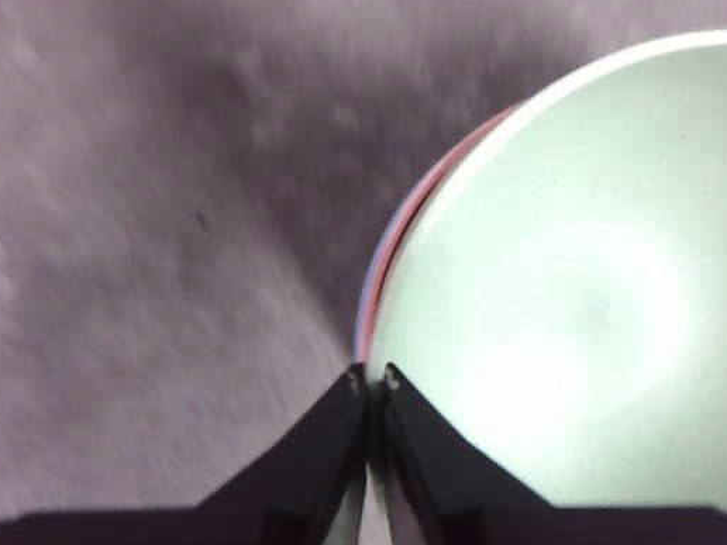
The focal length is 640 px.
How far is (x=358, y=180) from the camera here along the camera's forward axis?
0.876ft

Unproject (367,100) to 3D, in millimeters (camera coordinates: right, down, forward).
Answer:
(2, -74, 272)

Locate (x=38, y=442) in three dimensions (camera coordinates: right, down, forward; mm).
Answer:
(-121, 64, 244)

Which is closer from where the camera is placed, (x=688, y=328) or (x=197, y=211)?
(x=688, y=328)

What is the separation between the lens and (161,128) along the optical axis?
26.4 cm

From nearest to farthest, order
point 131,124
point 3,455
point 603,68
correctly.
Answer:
point 603,68, point 3,455, point 131,124

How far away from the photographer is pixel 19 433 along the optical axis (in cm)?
24.4

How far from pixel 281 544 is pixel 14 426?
0.721ft

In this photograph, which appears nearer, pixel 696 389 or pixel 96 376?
pixel 696 389

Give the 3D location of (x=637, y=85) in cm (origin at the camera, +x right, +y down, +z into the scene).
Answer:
(6.0, -4.1, 14.0)

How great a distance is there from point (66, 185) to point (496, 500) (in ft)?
0.762

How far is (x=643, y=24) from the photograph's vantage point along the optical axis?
0.929ft

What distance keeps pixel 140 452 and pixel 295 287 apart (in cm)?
8.4

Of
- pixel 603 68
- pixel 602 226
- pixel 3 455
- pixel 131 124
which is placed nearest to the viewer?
pixel 603 68

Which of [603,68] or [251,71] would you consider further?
[251,71]

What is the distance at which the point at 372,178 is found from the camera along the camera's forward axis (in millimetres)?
268

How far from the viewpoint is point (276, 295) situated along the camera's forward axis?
25.8cm

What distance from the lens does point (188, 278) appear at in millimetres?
256

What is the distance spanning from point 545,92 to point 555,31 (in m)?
0.181

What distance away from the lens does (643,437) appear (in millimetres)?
179

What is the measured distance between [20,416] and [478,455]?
212mm

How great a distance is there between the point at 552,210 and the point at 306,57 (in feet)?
0.497

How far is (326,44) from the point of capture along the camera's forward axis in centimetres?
27.4
